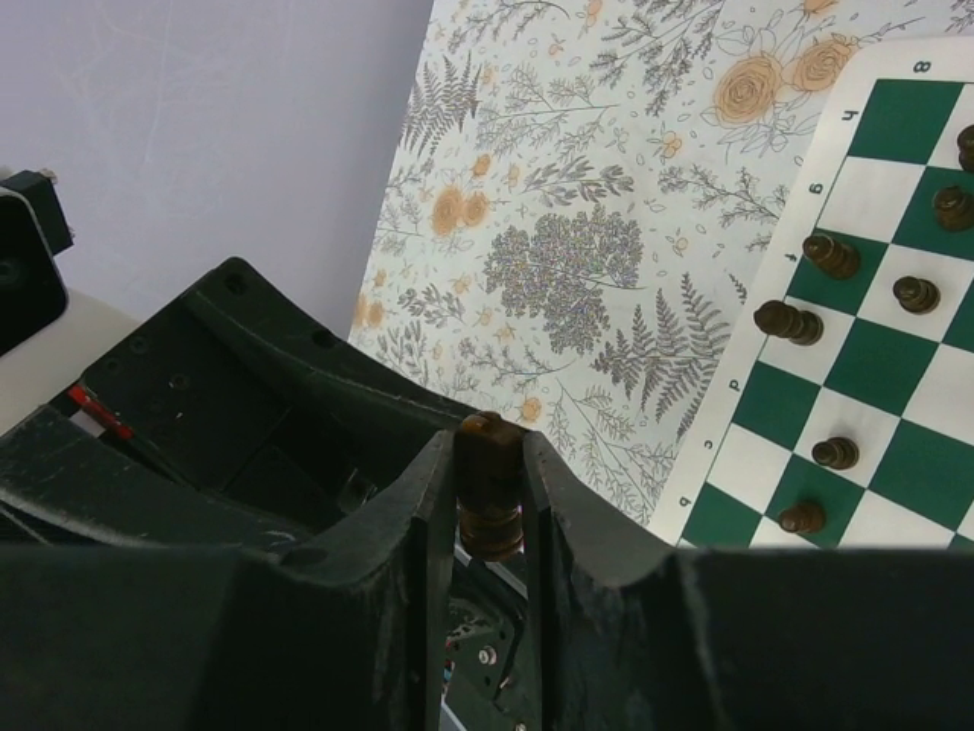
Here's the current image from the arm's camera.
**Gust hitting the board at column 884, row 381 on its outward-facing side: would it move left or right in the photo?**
Left.

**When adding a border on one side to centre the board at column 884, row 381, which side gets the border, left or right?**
Right.

